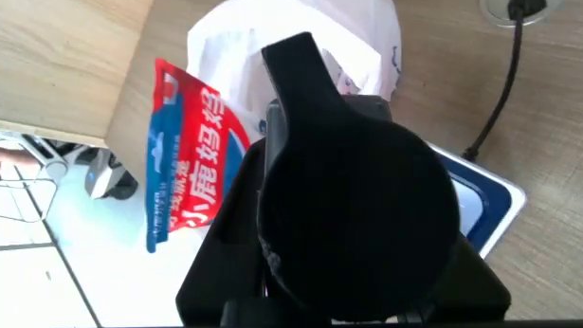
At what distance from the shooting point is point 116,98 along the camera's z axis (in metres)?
0.603

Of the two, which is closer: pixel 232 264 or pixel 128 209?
pixel 232 264

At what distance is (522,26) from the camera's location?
9.03 inches

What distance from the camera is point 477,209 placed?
0.194 meters

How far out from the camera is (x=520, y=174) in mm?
217

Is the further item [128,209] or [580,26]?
[128,209]

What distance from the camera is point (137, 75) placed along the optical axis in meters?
0.563

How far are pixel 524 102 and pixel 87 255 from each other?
7.954ft

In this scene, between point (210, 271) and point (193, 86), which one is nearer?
point (210, 271)

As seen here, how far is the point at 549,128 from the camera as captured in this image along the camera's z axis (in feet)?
0.695

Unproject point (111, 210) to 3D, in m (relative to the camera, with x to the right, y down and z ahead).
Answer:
(-1.123, 0.292, 1.920)

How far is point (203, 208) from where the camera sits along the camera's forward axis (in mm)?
299

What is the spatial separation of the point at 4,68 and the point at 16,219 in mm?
2634

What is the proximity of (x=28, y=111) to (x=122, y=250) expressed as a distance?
1482mm

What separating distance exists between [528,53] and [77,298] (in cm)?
253.6

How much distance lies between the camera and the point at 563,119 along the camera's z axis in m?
0.208

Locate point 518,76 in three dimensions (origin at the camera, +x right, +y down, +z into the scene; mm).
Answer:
(167, -65, 227)

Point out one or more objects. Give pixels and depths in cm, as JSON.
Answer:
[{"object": "scanner", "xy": [482, 198], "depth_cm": 19.3}]
